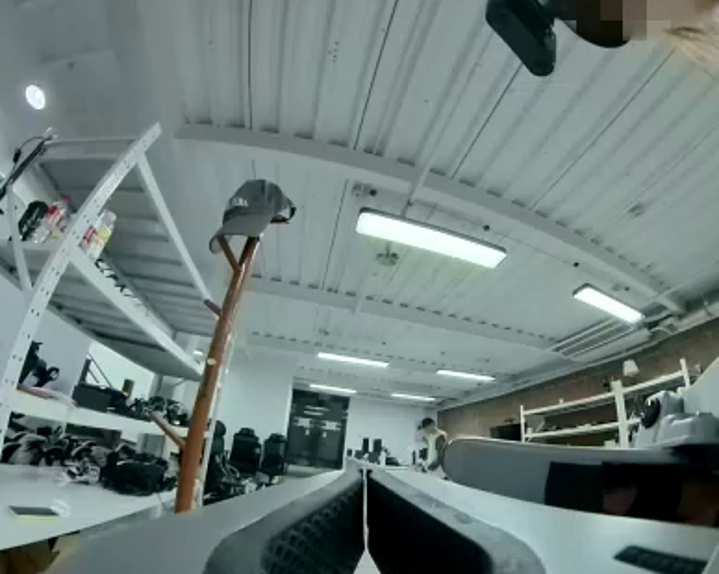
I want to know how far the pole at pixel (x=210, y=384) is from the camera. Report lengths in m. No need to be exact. 0.5 m.
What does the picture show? A low, wide-angle view past dark gripper jaws shows a cap hanging on a brown wooden stand, cluttered white shelves, and long lights on a white ceiling.
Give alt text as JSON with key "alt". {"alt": "Wide-angle view from a gripper of a room with a cap on a wooden stand, metal shelves and ceiling lights"}
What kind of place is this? It is an indoor workshop or office-like space with white shelving and a ribbed ceiling.
